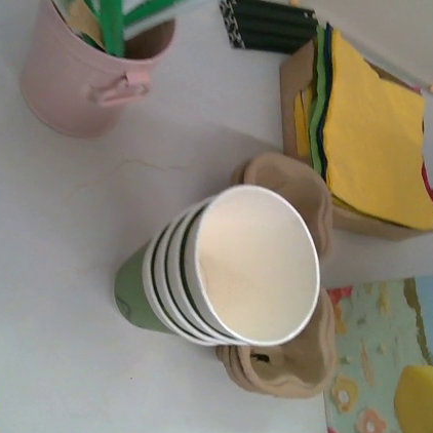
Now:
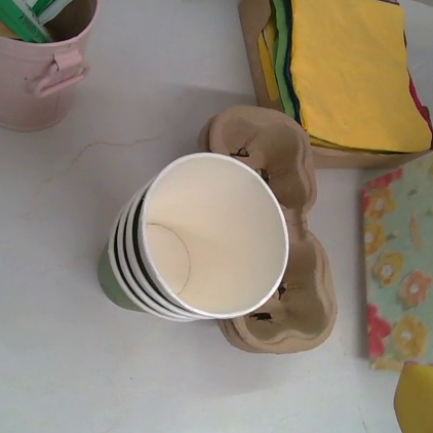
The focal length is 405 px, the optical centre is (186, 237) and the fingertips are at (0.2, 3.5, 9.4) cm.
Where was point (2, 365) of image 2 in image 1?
[3, 360]
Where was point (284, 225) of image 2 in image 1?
[317, 266]
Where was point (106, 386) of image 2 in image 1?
[99, 401]
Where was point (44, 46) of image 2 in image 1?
[119, 61]
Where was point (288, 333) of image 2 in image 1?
[288, 378]
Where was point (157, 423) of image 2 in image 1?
out of view
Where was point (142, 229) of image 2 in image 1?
[195, 244]
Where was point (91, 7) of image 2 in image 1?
[165, 38]
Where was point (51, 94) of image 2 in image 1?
[110, 106]
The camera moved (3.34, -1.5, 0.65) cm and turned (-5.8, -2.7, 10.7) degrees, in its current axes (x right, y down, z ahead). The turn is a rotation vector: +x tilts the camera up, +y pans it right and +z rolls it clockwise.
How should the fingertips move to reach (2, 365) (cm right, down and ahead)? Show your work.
Same point in image 1: (3, 360)
Lens distortion: small
Without the rotation = (3, 360) rotated by (5.8, 2.7, -10.7) degrees = (51, 343)
Disparity in x = 51 - 2 = 49 px
Pixels from centre = 51 - 186 = -135 px
Depth = (focal length · move right - pixels from centre · move ahead) / disparity = (405 · 3.34 - (-135) · 0.65) / 49 = (1352.7 - (-87.75)) / 49 = 1440.45 / 49 = 29.4 cm
Right of the camera ≈ -13.5 cm
Down from the camera ≈ 9.4 cm
From the fingertips = (right, down, depth) - fingertips = (-13.5, 9.4, 29.4) - (0.2, 3.5, 9.4) = (-13.7, 5.9, 20.0) cm
If I closed now, would that point be between the fingertips? no
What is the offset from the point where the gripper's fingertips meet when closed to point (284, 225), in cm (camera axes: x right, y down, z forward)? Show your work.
Same point in image 1: (317, 266)
Lens distortion: small
Without the rotation = (317, 266) rotated by (5.8, 2.7, -10.7) degrees = (338, 198)
Disparity in x = 338 - 284 = 54 px
Pixels from centre = 338 - 186 = 152 px
Depth = (focal length · move right - pixels from centre · move ahead) / disparity = (405 · 3.34 - 152 · 0.65) / 54 = (1352.7 - 98.8) / 54 = 1253.9 / 54 = 23.2 cm
Right of the camera = (x - centre x) · depth / focal length = (284 - 186) · 23.2 / 405 = 5.6 cm
Down from the camera = (y - centre y) · depth / focal length = (225 - 237) · 23.2 / 405 = -0.7 cm
From the fingertips = (right, down, depth) - fingertips = (5.6, -0.7, 23.2) - (0.2, 3.5, 9.4) = (5.4, -4.2, 13.8) cm
If I closed now, would that point be between the fingertips? no
